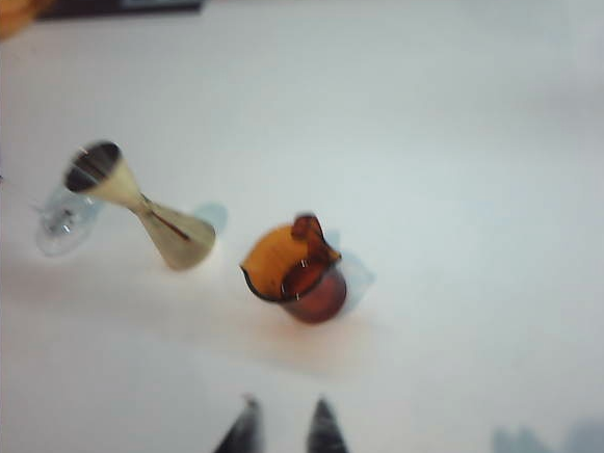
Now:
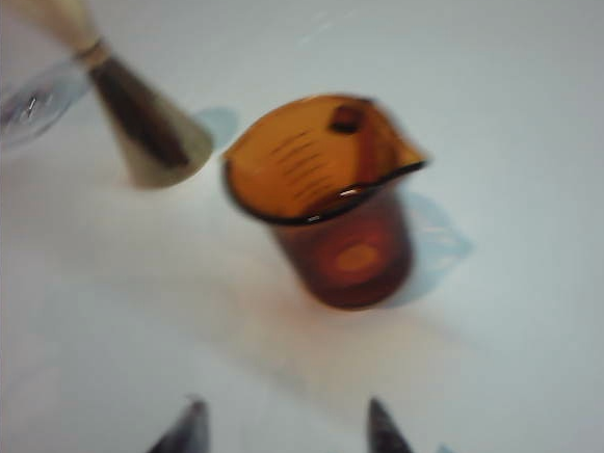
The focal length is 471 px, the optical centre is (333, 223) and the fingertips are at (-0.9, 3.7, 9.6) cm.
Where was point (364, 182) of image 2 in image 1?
[313, 254]
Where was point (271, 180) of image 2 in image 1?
[267, 270]
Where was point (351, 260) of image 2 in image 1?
[317, 305]
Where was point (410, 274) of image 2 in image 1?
[346, 298]
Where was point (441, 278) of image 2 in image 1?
[363, 297]
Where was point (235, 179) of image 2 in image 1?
[250, 278]
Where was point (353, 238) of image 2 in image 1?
[314, 295]
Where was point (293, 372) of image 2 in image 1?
[295, 363]
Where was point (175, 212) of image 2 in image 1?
[203, 283]
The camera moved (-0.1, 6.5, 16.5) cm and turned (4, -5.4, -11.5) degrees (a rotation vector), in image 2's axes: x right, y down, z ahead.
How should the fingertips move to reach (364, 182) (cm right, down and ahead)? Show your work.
Same point in image 1: (313, 254)
Lens distortion: small
Without the rotation = (313, 254) rotated by (-4, 5.4, 11.5) degrees = (348, 287)
Disparity in y = 287 − 182 = 105 px
Pixels from centre = 287 − 223 = 64 px
Depth = (focal length × move down − pixels from centre × move ahead) ÷ disparity = (471 × 6.5 − 64 × 16.5) ÷ 105 = (3061.5 − 1056) ÷ 105 = 2005.5 ÷ 105 = 19.1 cm
Right of the camera = (x − centre x) × depth ÷ focal length = (364 − 333) × 19.1 ÷ 471 = 1.3 cm
Down from the camera = (y − centre y) × depth ÷ focal length = (182 − 223) × 19.1 ÷ 471 = -1.7 cm
From the fingertips = (right, down, depth) − fingertips = (1.3, -1.7, 19.1) − (-0.9, 3.7, 9.6) = (2.2, -5.4, 9.5) cm
Would closing now pinch that exact spot? no
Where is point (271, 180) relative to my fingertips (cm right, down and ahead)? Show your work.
Same point in image 1: (267, 270)
Lens distortion: small
Without the rotation = (267, 270) rotated by (-4, 5.4, 11.5) degrees = (300, 293)
Disparity in y = 293 − 180 = 113 px
Pixels from centre = 293 − 223 = 70 px
Depth = (focal length × move down − pixels from centre × move ahead) ÷ disparity = (471 × 6.5 − 70 × 16.5) ÷ 113 = (3061.5 − 1155) ÷ 113 = 1906.5 ÷ 113 = 16.9 cm
Right of the camera = (x − centre x) × depth ÷ focal length = (271 − 333) × 16.9 ÷ 471 = -2.2 cm
Down from the camera = (y − centre y) × depth ÷ focal length = (180 − 223) × 16.9 ÷ 471 = -1.5 cm
From the fingertips = (right, down, depth) − fingertips = (-2.2, -1.5, 16.9) − (-0.9, 3.7, 9.6) = (-1.3, -5.2, 7.3) cm
Would closing now pinch that exact spot? no
